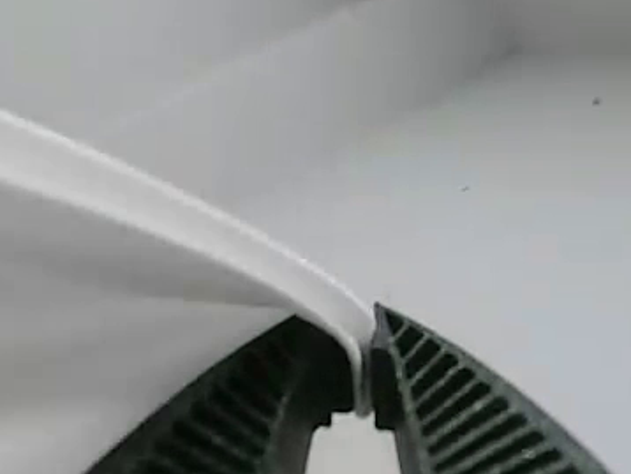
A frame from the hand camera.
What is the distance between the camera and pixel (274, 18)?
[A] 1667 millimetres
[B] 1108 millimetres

B

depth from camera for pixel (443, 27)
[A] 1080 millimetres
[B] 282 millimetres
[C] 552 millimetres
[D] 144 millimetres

A

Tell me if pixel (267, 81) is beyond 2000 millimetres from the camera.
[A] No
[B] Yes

A

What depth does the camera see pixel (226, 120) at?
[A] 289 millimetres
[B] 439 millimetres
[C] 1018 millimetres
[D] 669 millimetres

C

